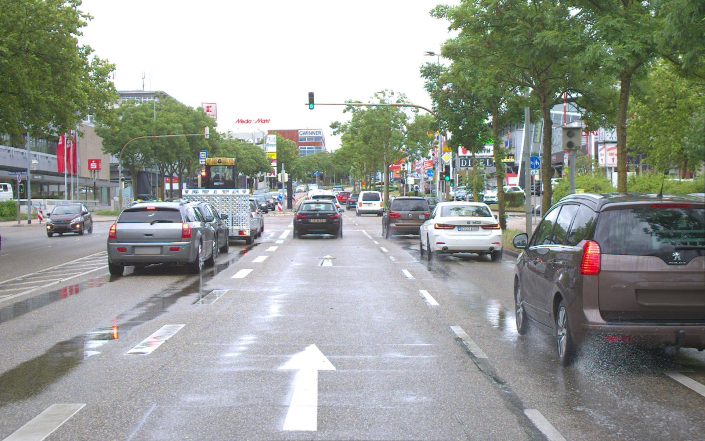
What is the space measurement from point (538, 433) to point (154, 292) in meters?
13.0

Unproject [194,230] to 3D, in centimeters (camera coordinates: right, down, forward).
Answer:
(-312, 30, 2514)

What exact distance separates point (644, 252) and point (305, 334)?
15.6 ft

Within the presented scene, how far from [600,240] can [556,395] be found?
187 centimetres

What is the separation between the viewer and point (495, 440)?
819 cm

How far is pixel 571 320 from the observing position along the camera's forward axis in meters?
11.7

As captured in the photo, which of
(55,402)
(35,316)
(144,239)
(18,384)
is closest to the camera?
(55,402)

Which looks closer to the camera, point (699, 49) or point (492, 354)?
point (492, 354)

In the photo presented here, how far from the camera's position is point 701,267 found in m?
10.6

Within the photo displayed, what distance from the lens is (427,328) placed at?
15.1m

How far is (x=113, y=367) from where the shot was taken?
37.6 feet

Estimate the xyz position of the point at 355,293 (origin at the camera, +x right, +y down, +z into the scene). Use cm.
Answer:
(8, 124, 2047)

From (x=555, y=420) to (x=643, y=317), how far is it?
211cm

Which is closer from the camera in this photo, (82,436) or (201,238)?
(82,436)

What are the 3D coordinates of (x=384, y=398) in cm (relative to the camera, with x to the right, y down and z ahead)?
(27, 142, 984)

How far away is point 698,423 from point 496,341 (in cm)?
515

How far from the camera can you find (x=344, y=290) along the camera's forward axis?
818 inches

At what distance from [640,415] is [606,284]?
1.70m

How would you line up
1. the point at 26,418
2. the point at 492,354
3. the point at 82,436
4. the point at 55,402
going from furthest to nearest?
the point at 492,354 > the point at 55,402 > the point at 26,418 > the point at 82,436

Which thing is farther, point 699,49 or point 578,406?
point 699,49

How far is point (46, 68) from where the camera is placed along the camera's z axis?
45694mm

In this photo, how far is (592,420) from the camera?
8.90 metres

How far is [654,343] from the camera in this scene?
10590 millimetres
